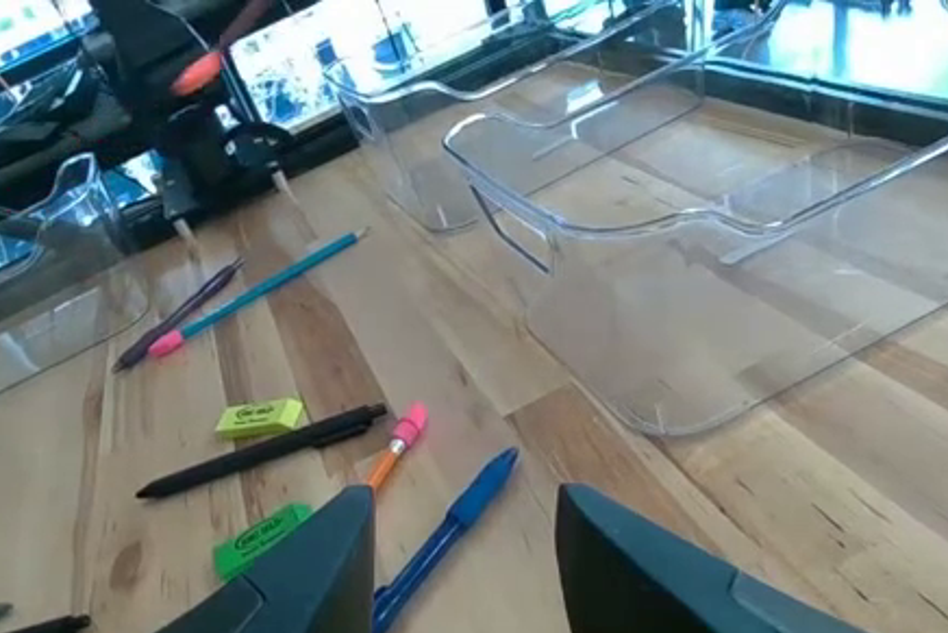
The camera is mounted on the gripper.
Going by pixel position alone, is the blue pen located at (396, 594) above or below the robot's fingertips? below
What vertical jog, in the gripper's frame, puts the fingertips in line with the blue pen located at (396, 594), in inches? 4.5 in down
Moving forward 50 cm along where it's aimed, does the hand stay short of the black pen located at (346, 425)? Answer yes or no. no
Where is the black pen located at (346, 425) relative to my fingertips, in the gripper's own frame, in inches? 1.7 in to the left, 3.5 in down, 9.4 in forward
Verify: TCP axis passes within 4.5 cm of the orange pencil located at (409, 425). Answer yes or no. no
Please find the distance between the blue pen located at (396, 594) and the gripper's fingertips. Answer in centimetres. 17.4 cm
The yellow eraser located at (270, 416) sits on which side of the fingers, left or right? left
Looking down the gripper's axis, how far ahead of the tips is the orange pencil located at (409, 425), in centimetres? 22.2 cm
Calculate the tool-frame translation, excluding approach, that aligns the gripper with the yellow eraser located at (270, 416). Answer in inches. 3.4 in to the left, 3.7 in down
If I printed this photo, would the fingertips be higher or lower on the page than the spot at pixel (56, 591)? higher
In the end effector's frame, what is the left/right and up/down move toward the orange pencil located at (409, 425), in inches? 0.4 in to the left, 3.2 in down
